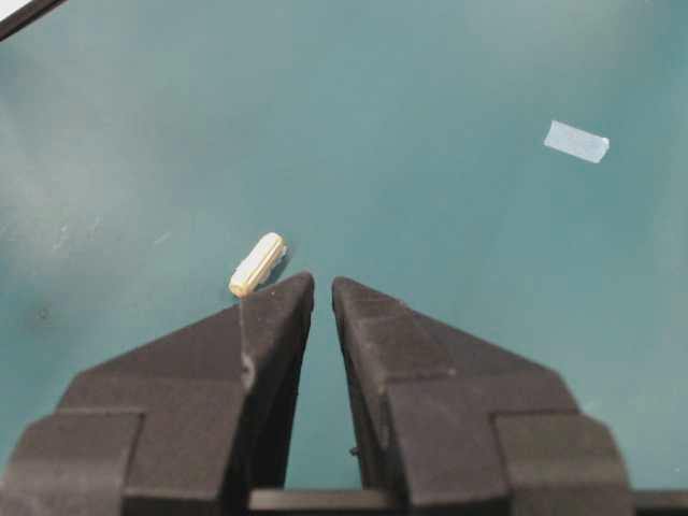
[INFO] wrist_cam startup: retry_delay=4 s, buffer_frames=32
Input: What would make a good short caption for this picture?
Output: Gripper above a small pale cylinder
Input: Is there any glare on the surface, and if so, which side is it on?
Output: Yes, soft glare on the left
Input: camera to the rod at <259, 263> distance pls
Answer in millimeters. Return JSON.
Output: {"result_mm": 228}
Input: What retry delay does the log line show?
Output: The log line shows a retry delay of 4 s.
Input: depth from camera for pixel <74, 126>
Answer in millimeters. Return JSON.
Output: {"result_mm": 256}
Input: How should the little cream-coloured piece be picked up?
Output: Turn the jaws so they close across its narrow sides, and squeeze gently so it doesn't roll away.
